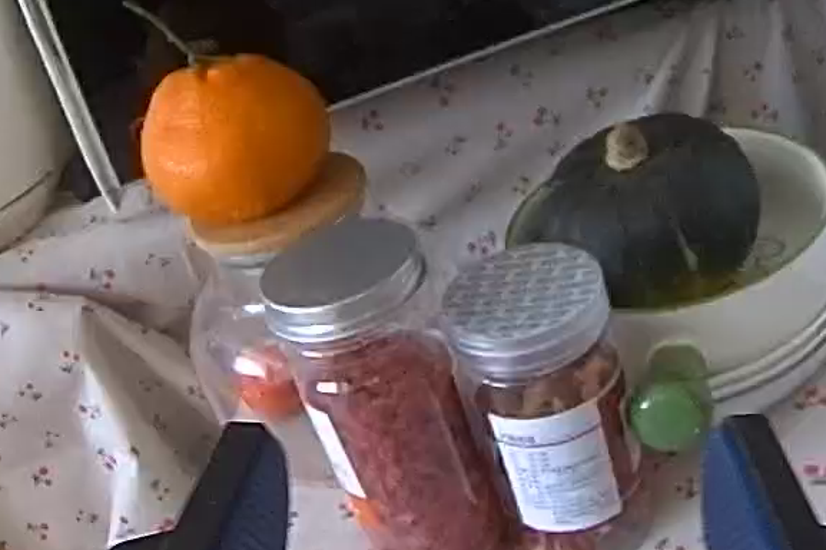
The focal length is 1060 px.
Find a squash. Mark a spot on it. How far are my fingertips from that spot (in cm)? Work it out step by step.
Where the fingertips would meet: pixel (508, 449), depth ~ 12.9 cm
Squash: pixel (656, 198), depth ~ 44.4 cm
Ahead = object depth - fingertip depth = 44.4 - 12.9 = 31.5 cm
Right of the fingertips ~ 6.5 cm
Down from the fingertips ~ -1.9 cm
Total distance = sqrt(ahead**2 + right**2 + down**2) = sqrt(31.5**2 + 6.5**2 + (-1.9)**2) = 32.2 cm
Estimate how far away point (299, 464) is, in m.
0.500
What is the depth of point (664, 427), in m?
0.377
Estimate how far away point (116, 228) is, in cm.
59.6
